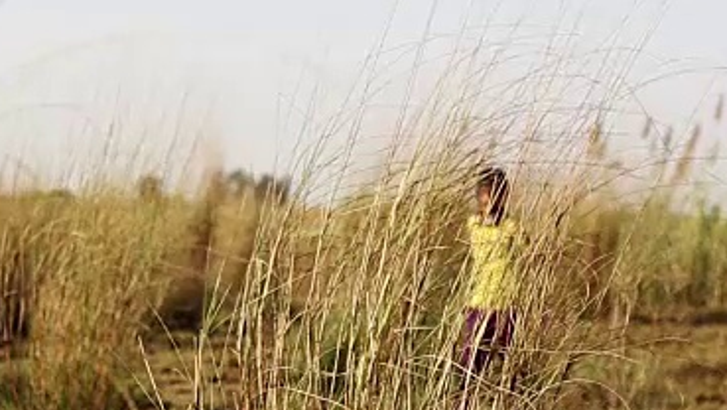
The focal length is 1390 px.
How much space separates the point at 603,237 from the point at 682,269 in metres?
6.47

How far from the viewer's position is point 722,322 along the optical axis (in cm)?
1044

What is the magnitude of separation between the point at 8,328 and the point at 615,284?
255 cm

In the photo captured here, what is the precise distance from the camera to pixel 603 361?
547 centimetres

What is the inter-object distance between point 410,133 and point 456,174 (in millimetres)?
137

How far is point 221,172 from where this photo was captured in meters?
11.3

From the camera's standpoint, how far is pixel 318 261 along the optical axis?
288 cm

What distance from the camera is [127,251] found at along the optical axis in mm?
5314

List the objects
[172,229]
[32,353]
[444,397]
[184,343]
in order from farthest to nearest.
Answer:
1. [184,343]
2. [172,229]
3. [32,353]
4. [444,397]

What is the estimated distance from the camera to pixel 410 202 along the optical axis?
292cm

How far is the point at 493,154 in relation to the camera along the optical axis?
308cm

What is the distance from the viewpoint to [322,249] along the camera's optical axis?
9.68ft

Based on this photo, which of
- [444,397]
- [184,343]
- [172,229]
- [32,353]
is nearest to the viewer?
[444,397]

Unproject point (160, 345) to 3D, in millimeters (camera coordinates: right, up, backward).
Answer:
(-1174, -815, -7967)

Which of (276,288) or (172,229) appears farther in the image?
(172,229)

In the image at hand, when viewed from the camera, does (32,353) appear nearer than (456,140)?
No

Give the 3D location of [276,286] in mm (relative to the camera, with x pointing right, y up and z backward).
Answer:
(-187, -177, -2994)

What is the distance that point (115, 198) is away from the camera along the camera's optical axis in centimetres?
544

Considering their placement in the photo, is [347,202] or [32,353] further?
[32,353]

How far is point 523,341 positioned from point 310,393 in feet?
1.60

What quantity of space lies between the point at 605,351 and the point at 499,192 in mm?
445

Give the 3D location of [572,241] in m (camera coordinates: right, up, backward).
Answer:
(0.46, -0.08, -3.12)

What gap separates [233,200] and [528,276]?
28.7 ft
